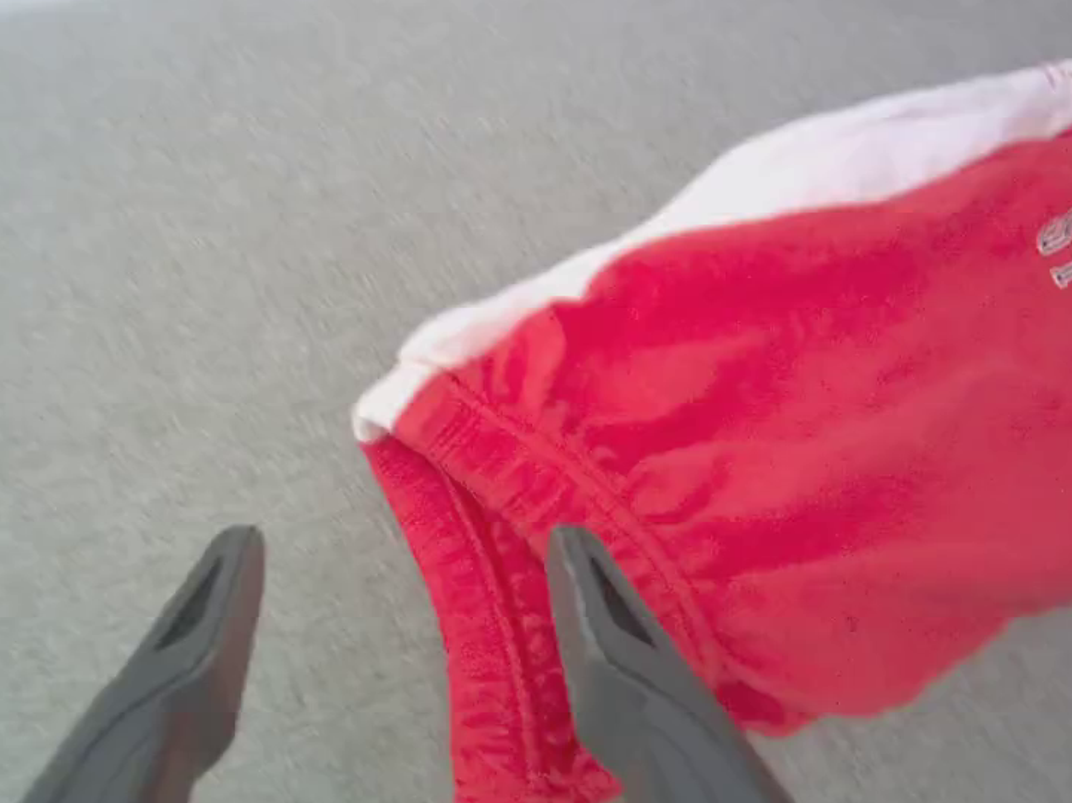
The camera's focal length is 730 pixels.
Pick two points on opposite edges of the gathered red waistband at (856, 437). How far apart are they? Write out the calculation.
Actual span: about 15.0 cm
Opposite edges: (716, 166), (969, 655)
Span in the image = sqrt((969 - 716)^2 + (655 - 166)^2) = 551 px
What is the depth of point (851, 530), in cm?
16.6
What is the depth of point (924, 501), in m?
0.17
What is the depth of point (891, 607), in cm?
16.1
